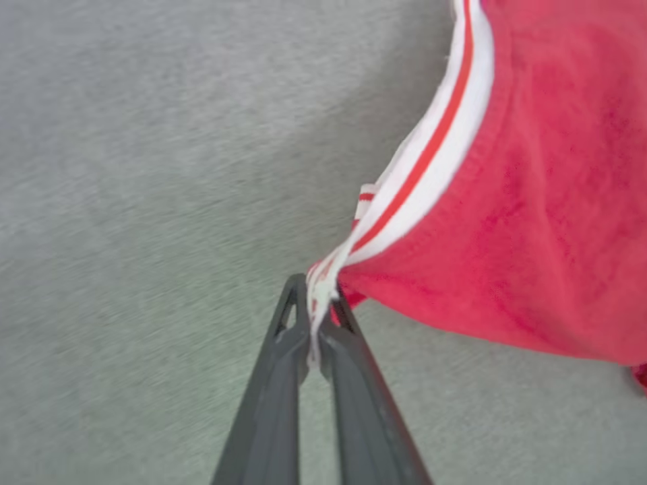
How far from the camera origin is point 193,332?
0.478ft

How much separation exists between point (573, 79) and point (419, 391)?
175 millimetres

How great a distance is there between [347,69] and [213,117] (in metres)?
0.070

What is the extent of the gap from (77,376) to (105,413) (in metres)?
0.021

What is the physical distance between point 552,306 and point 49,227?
22.9 cm

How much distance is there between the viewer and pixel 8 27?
0.511 feet

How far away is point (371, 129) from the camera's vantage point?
0.523 feet

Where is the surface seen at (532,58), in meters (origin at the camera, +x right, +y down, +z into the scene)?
(0.104, -0.092, 0.161)

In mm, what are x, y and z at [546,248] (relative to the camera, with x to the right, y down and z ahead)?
(102, 3, 152)

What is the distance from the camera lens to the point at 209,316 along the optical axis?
147 millimetres

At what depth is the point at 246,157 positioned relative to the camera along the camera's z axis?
0.154 meters

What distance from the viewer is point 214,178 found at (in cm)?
15.2

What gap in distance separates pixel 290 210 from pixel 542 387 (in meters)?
0.148

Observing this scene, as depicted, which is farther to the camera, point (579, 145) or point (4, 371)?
point (579, 145)

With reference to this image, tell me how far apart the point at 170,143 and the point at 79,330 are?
0.306 ft

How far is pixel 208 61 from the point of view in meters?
0.158

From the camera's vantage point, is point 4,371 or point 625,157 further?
point 625,157

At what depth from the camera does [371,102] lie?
0.528ft

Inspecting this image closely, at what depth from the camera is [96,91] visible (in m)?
0.153

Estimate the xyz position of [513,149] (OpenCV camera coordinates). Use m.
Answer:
(0.088, -0.043, 0.153)
